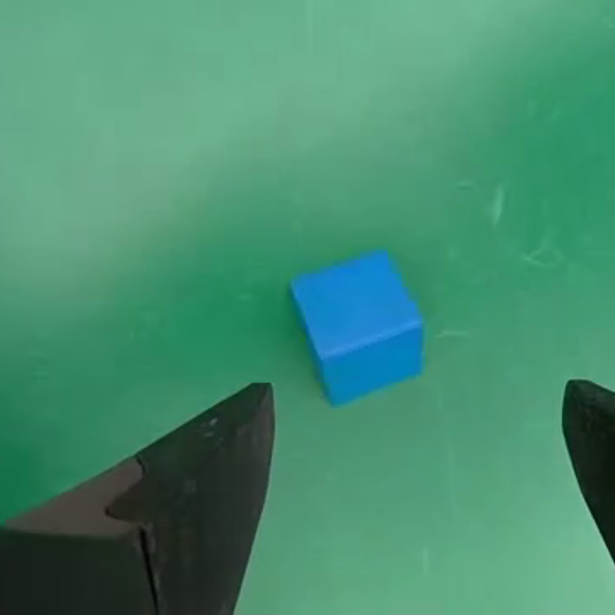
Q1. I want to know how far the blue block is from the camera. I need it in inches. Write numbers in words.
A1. six inches

